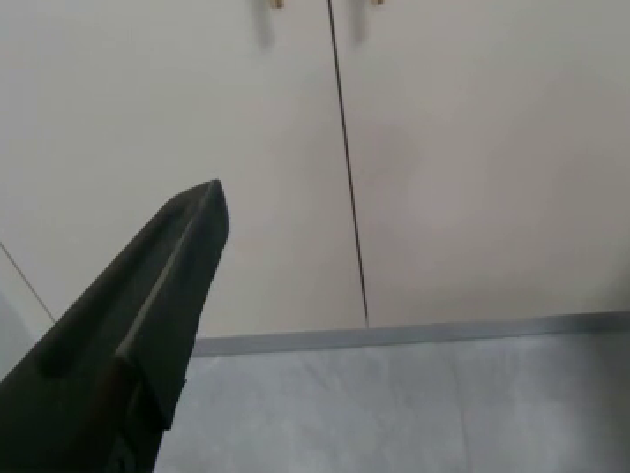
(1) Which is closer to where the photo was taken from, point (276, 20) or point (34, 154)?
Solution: point (276, 20)
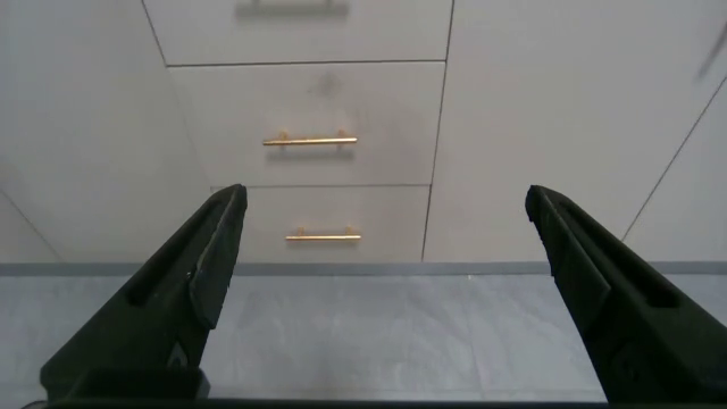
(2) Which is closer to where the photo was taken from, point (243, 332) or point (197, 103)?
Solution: point (197, 103)
